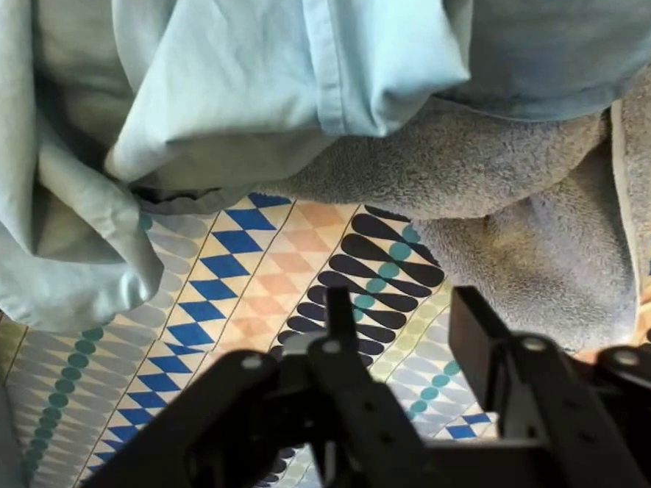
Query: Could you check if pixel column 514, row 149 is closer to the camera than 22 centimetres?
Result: no
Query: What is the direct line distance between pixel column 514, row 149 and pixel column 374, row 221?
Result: 13.0 centimetres
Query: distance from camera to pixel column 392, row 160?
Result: 32.2 centimetres
